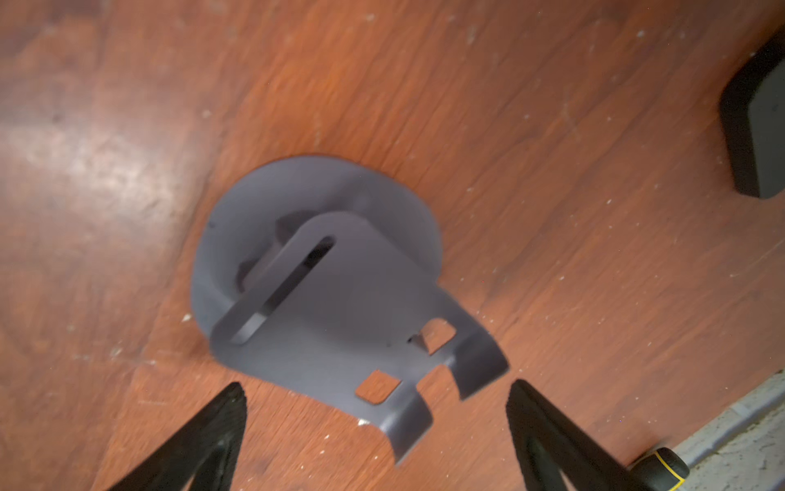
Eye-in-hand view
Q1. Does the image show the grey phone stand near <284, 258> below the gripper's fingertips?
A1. no

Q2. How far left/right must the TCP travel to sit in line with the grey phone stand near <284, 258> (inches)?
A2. left by 1.0 in

